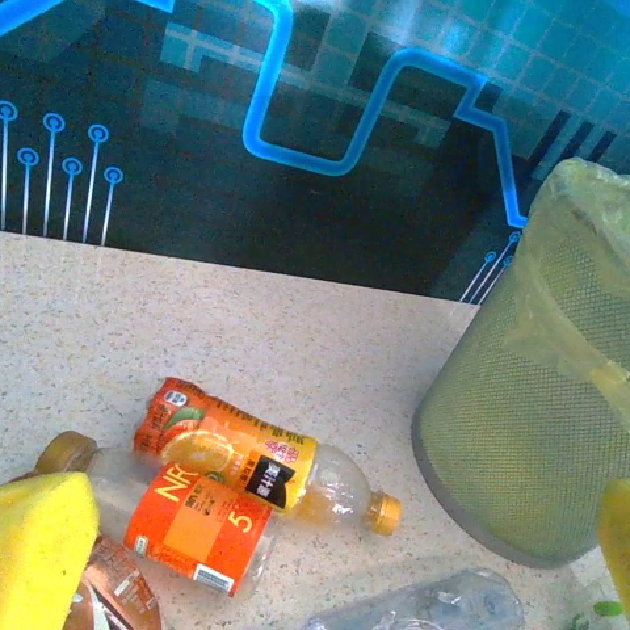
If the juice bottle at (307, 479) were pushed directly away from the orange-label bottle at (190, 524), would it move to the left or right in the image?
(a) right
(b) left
a

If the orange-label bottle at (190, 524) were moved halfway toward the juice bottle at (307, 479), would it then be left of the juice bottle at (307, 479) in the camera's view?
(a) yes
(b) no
a

